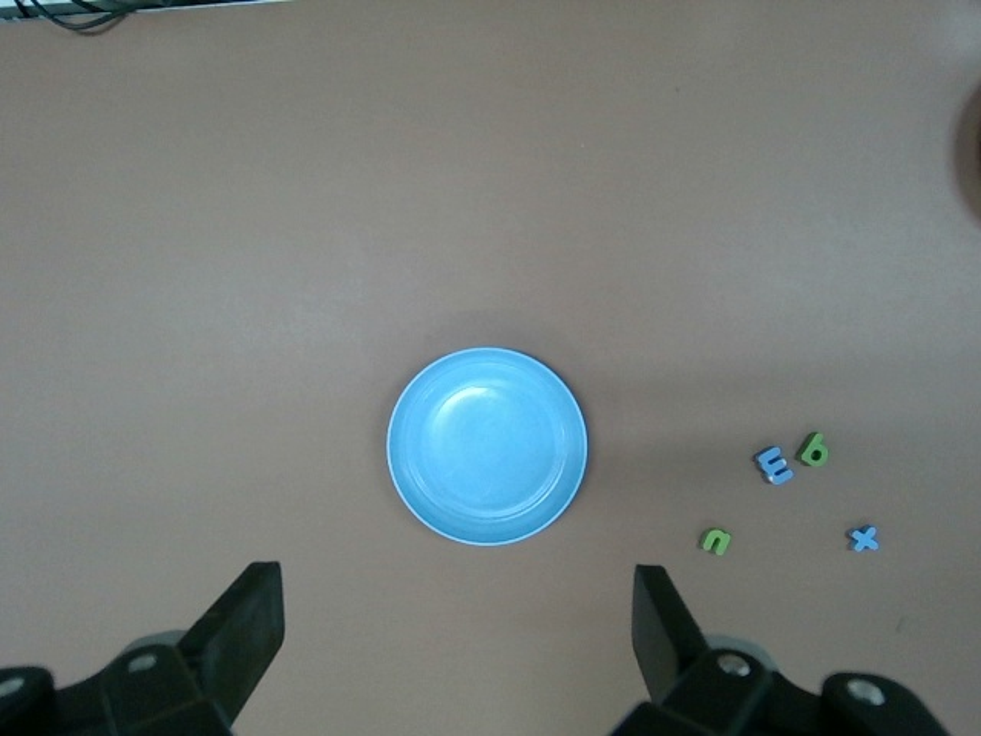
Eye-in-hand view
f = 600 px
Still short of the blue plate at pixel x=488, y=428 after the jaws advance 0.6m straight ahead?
No
